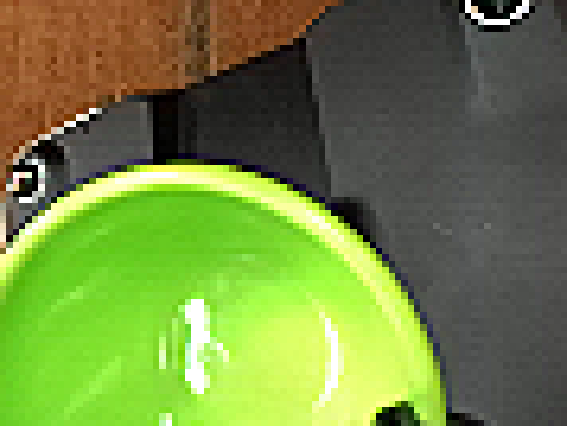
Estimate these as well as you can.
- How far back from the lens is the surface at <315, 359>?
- 15.8 cm, roughly.
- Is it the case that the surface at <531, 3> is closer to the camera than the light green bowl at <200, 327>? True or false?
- False
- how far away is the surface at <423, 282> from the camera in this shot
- Estimated at 43.8 cm.
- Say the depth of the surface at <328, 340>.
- About 15.7 cm from the camera.
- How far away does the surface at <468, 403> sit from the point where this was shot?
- 40.8 cm, roughly.
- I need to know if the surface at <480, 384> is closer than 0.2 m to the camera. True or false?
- False
